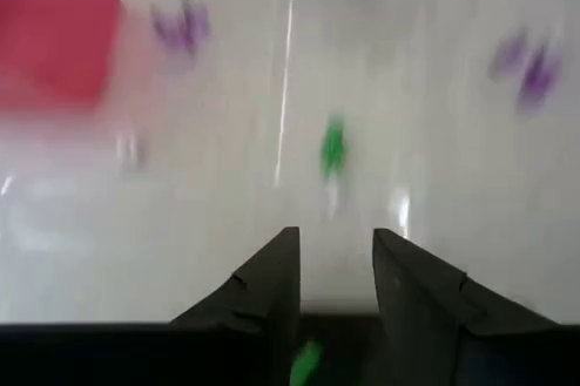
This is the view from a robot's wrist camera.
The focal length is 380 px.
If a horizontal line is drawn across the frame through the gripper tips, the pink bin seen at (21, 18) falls above it.
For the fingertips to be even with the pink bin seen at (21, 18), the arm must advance 24.7 cm.
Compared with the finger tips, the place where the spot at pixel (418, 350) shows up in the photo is lower.
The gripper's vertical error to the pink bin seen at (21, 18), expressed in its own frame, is 7.4 cm up.
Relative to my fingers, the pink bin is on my left.
